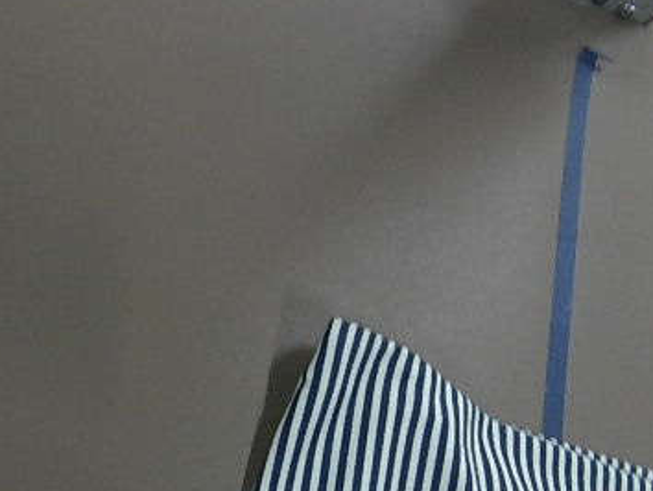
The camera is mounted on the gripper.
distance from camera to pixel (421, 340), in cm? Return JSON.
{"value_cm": 35.7}

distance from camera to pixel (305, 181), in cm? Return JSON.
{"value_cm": 36.3}

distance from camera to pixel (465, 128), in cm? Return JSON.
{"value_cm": 40.4}

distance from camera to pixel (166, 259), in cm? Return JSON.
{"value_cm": 32.9}

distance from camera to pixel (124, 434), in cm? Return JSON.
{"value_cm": 29.9}

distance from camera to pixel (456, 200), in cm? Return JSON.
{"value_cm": 38.7}

